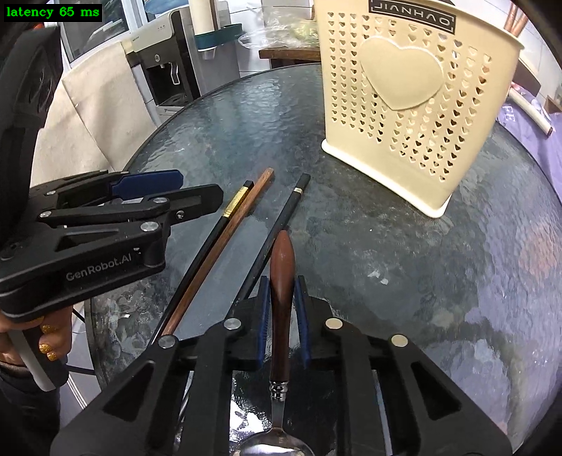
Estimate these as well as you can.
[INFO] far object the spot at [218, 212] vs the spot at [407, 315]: spot at [218, 212]
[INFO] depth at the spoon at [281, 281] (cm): 11.9
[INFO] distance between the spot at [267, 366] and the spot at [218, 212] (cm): 12.1
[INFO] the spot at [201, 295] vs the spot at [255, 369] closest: spot at [255, 369]
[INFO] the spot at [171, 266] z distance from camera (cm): 14.8
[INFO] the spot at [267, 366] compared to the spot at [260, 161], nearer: spot at [267, 366]
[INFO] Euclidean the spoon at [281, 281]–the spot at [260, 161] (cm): 12.9
